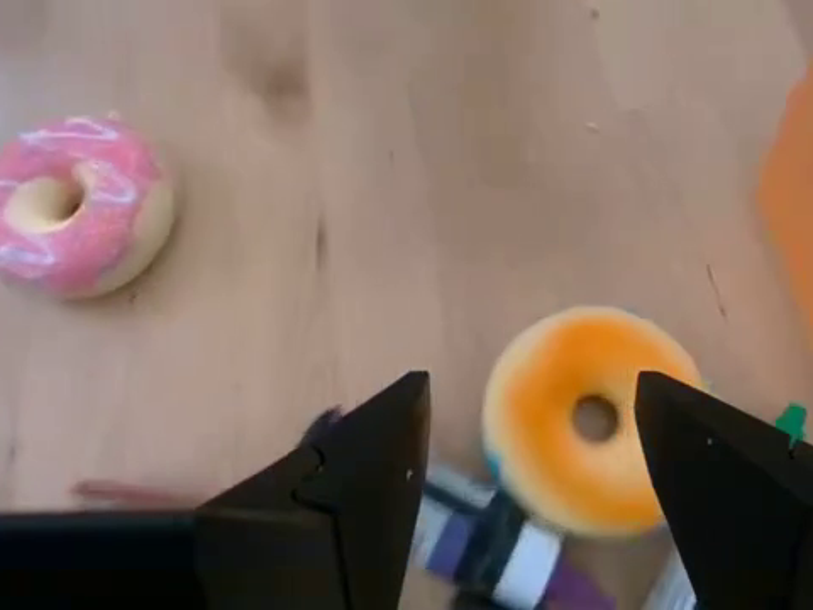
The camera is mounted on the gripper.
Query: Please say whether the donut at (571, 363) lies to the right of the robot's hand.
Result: Yep
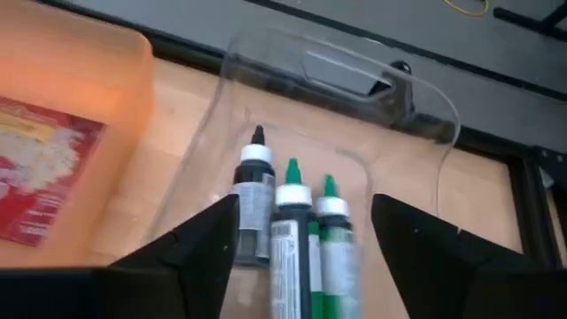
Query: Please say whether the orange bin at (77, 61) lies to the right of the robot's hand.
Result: Nope
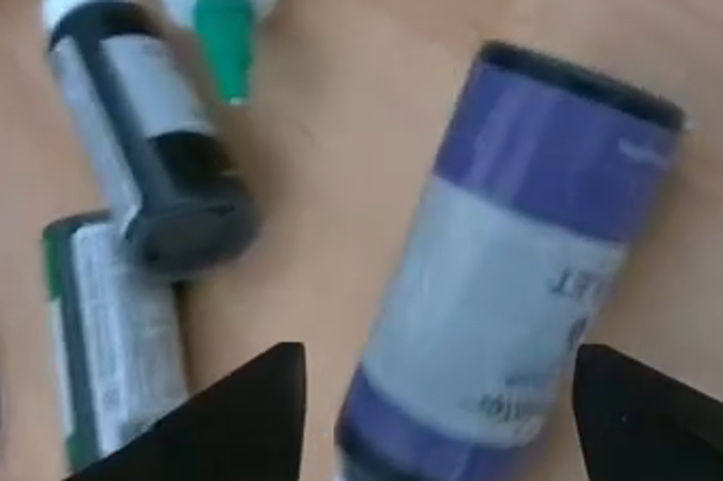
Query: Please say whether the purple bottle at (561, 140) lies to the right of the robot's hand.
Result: Yep
